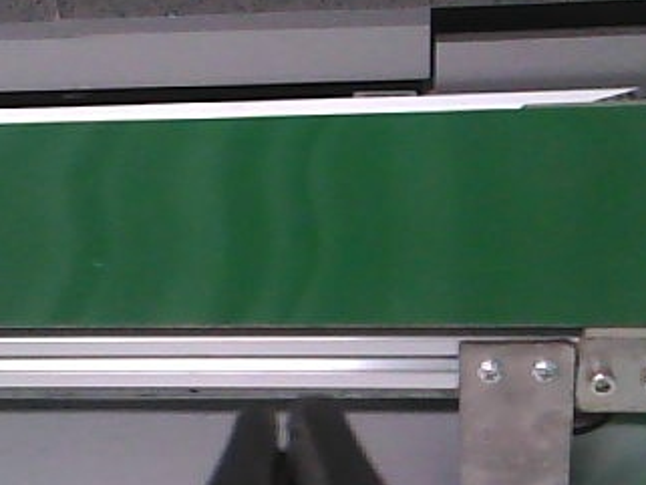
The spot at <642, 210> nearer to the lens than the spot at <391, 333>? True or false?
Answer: false
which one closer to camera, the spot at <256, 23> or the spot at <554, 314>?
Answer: the spot at <554, 314>
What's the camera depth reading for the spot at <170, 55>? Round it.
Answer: 61 centimeters
